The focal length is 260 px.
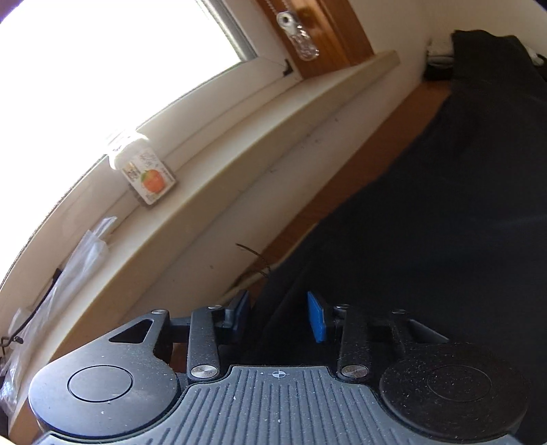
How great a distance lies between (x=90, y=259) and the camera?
187 mm

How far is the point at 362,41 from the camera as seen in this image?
1.012 feet

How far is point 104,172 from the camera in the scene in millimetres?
240

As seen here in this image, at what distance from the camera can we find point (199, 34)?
285 mm

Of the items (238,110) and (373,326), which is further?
(238,110)

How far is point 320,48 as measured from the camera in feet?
1.048

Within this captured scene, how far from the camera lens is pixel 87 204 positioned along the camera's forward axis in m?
0.235

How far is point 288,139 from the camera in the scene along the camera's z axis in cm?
23.4

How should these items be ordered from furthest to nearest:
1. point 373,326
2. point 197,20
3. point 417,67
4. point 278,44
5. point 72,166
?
point 417,67
point 278,44
point 197,20
point 72,166
point 373,326

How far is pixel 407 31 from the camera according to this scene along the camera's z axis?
42.4cm

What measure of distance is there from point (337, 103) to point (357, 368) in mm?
283

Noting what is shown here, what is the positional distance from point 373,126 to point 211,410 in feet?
1.422

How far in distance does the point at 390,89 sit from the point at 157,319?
510mm

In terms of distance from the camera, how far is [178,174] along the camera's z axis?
268 mm

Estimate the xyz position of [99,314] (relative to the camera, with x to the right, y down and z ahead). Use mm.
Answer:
(-134, 60, 151)

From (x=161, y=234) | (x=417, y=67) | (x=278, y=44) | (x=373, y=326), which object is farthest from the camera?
(x=417, y=67)

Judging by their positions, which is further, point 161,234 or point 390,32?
point 390,32

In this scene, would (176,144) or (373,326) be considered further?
(176,144)

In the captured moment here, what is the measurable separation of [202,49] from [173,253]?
0.309 meters

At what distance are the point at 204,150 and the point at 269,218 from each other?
0.391 feet

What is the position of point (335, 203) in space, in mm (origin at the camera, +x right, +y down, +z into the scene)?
(66, -35, 292)

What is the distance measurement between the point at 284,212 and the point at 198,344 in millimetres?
231

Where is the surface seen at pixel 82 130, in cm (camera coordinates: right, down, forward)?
(-24.2, -12.7, 22.8)
